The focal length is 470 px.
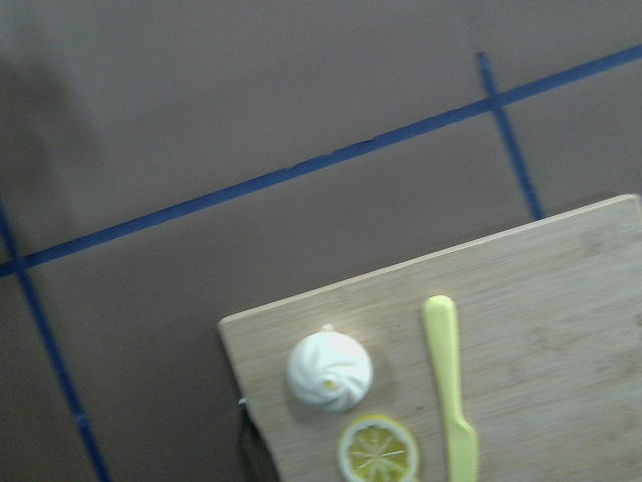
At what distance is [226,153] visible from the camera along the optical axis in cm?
36.1

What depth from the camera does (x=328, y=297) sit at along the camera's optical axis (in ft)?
1.143

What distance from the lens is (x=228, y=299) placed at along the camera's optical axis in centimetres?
36.6

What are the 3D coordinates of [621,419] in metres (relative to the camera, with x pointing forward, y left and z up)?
(0.354, -0.229, -0.134)

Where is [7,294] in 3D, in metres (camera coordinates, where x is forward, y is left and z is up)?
(0.370, 0.250, -0.041)

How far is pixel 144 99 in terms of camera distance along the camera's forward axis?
36.1 cm

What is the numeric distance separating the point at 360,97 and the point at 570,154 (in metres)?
0.166

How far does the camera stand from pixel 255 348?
35.1cm

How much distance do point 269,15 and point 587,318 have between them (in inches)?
13.21

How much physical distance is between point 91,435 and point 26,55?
0.997ft

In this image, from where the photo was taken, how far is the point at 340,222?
0.361 m

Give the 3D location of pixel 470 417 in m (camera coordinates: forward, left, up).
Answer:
(0.357, -0.114, -0.133)

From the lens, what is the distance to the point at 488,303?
0.356 metres

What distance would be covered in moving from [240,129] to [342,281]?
0.466 ft

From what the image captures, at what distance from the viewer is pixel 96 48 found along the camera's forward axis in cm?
36.1

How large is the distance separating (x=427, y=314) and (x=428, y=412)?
0.245ft

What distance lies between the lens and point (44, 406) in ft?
1.223

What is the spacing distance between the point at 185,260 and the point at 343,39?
0.687ft
